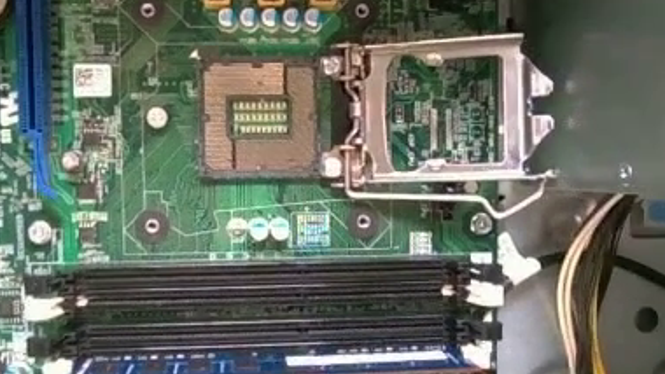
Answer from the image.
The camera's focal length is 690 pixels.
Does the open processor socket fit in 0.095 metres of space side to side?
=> yep
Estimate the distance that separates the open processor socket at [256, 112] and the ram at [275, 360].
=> around 0.086 metres
